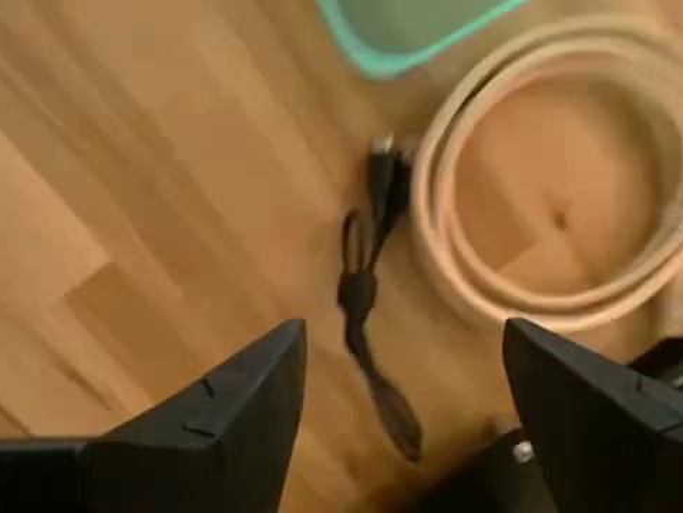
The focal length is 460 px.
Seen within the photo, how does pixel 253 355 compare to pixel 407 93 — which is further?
pixel 407 93

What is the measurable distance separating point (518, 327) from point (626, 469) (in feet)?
0.13

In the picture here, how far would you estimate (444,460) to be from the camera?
24.9cm

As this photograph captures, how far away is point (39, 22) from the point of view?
0.641 ft

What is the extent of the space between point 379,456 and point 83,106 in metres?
0.22

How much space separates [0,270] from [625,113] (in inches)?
11.69

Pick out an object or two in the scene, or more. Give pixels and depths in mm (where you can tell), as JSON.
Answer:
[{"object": "black cable", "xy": [366, 285]}, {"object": "white coil", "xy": [574, 171], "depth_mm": 214}]

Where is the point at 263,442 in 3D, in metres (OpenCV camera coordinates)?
(-0.012, 0.030, 0.075)

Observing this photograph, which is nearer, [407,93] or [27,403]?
[407,93]

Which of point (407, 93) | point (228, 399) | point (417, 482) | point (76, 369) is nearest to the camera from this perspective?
point (228, 399)

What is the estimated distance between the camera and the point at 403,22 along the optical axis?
199 mm

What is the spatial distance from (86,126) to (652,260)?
26.8 cm

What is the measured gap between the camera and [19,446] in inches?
1.43

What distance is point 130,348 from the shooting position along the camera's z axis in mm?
227

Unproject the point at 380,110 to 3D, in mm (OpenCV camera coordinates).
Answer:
(18, -66, 208)

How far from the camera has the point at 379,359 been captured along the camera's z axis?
0.23 m

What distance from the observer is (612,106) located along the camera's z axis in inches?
8.16

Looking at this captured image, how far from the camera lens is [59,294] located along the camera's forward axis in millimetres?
220
